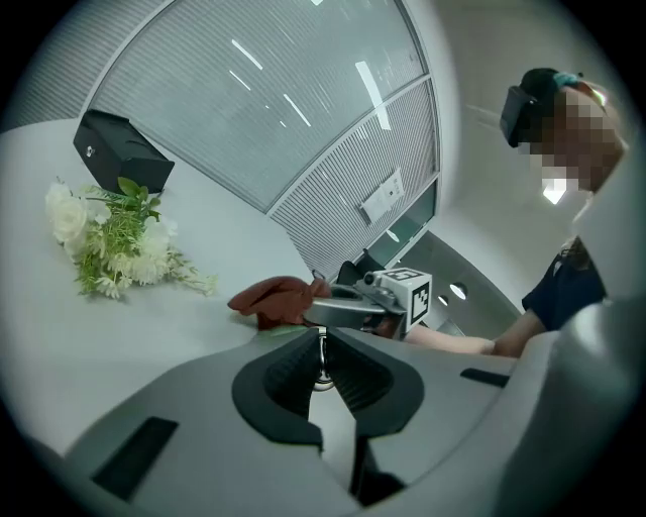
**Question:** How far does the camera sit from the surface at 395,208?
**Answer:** 144 cm.

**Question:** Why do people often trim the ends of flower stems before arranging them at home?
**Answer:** Trimming the stems helps the flowers absorb water and remain fresh for longer.

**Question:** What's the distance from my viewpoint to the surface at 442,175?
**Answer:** 147 cm.

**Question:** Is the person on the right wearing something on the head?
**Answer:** Yes, the person is wearing dark headgear.

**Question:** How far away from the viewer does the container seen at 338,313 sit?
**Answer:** 17 cm.

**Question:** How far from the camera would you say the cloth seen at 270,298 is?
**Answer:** 16 cm.

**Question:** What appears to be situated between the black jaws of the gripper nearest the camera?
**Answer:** A thin, shiny metallic object

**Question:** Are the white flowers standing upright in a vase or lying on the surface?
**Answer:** The white flowers are lying on the surface.

